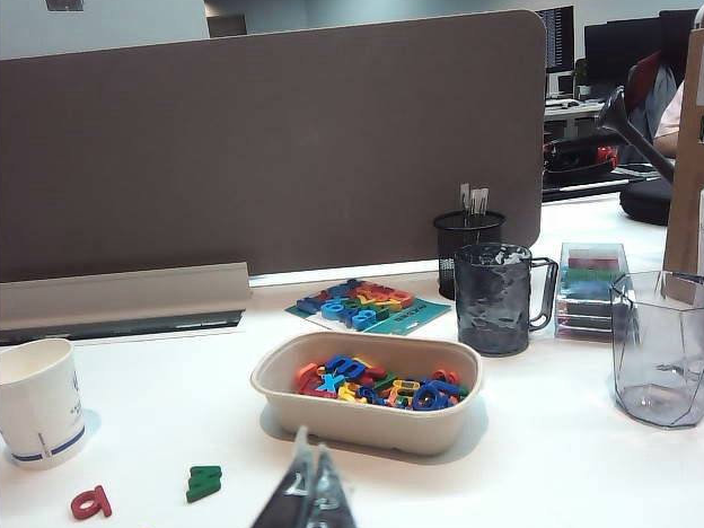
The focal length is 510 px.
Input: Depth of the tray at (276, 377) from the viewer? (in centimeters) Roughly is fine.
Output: 45
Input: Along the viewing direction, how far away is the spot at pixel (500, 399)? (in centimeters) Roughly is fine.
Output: 44
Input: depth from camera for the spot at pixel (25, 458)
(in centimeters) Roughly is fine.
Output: 41
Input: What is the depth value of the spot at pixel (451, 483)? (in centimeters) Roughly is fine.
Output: 36
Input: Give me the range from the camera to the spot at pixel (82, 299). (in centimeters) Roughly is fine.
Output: 73
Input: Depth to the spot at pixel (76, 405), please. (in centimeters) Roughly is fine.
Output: 43
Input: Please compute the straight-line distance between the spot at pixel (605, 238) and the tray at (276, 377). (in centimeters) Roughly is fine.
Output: 63
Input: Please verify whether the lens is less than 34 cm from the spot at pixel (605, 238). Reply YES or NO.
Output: NO
